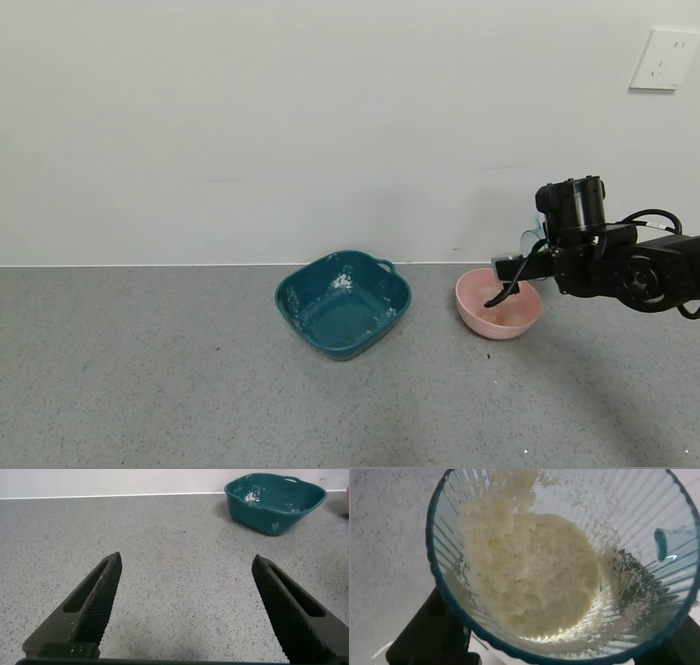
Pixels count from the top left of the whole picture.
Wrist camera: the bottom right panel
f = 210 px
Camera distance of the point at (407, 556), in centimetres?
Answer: 34.4 cm
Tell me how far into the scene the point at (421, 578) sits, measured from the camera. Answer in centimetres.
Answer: 44.8 cm
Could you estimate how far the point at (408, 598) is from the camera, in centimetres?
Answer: 46.4 cm
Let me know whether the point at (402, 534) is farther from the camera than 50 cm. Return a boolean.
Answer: False
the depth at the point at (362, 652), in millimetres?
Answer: 466 mm
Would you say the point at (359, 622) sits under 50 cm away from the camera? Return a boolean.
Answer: True
